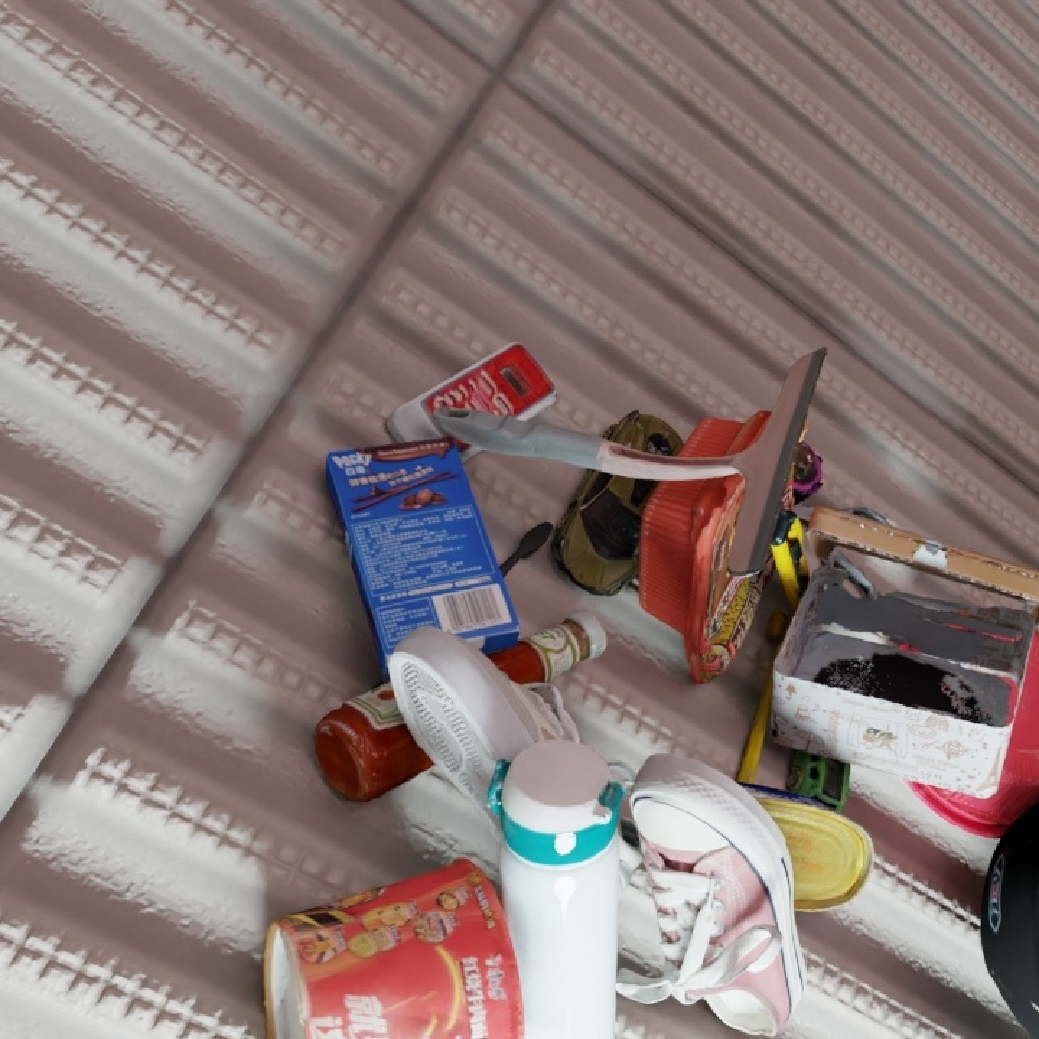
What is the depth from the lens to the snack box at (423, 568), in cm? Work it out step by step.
Edges: (421, 441), (483, 652)
Physical span parallel to the image plane ≈ 14.0 cm
Span in pixels = √((483 - 421)² + (652 - 441)²) = 220 px
Focal length ≈ 1320 px
Distance from the camera = focal length · physical span / span in pixels = 1320 · 14.0 / 220 = 84.0 cm
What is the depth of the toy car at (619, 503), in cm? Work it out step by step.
Edges: (642, 413), (582, 589)
Physical span parallel to the image plane ≈ 13.8 cm
Span in pixels = √((642 - 582)² + (589 - 413)²) = 186 px
Distance from the camera = focal length · physical span / span in pixels = 1320 · 13.8 / 186 = 97.9 cm
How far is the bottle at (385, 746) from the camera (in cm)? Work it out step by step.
Edges: (320, 771), (600, 621)
Physical span parallel to the image plane ≈ 20.1 cm
Span in pixels = √((600 - 320)² + (771 - 621)²) = 318 px
Distance from the camera = focal length · physical span / span in pixels = 1320 · 20.1 / 318 = 83.4 cm
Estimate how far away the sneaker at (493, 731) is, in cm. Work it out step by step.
Edges: (421, 628), (498, 844)
Physical span parallel to the image plane ≈ 13.7 cm
Span in pixels = √((498 - 421)² + (844 - 628)²) = 229 px
Distance from the camera = focal length · physical span / span in pixels = 1320 · 13.7 / 229 = 79.0 cm
